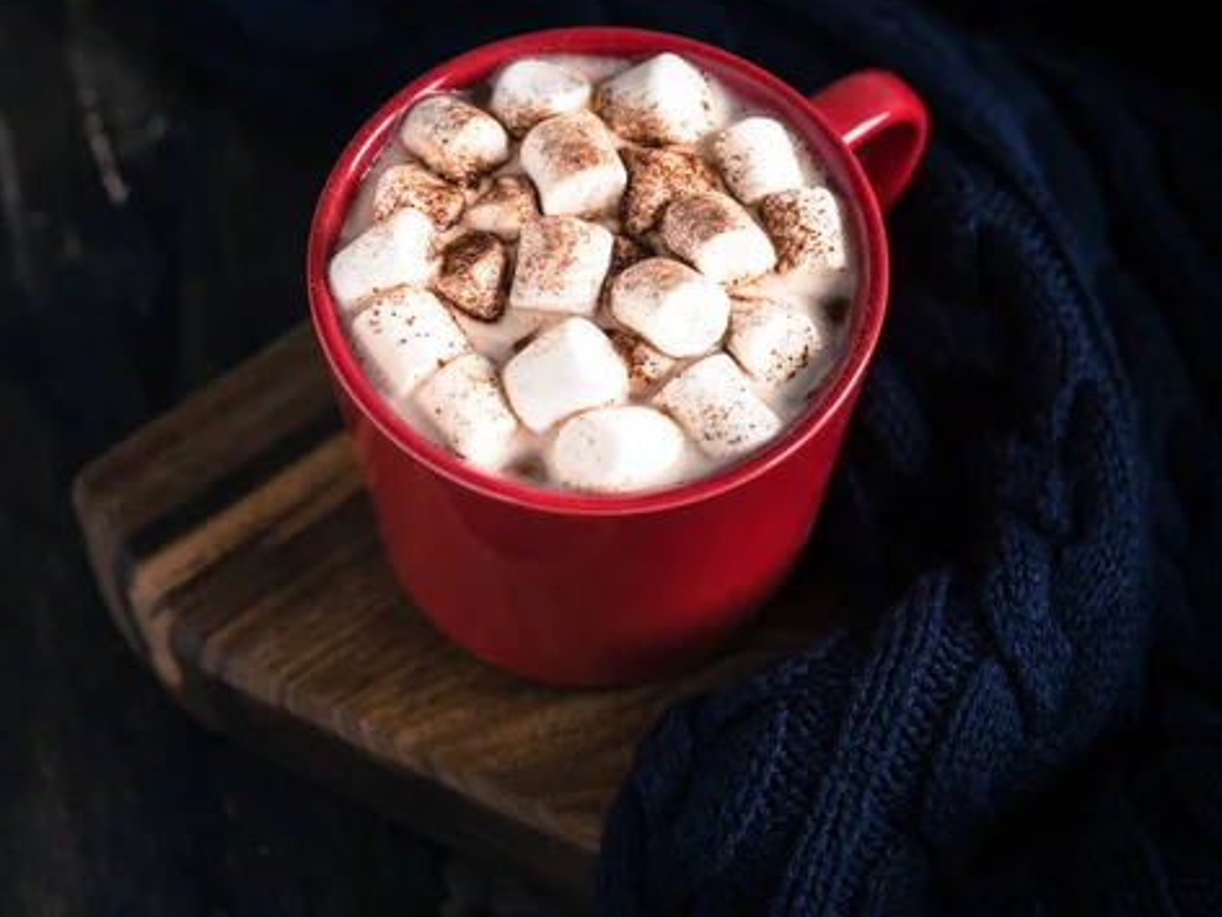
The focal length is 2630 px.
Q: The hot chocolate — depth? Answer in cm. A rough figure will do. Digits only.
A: 42
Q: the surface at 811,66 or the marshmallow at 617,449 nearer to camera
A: marshmallow at 617,449
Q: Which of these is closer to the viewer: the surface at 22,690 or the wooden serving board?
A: wooden serving board
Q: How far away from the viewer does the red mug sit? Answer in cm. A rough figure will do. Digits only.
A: 42
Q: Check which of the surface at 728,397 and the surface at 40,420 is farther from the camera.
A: surface at 40,420
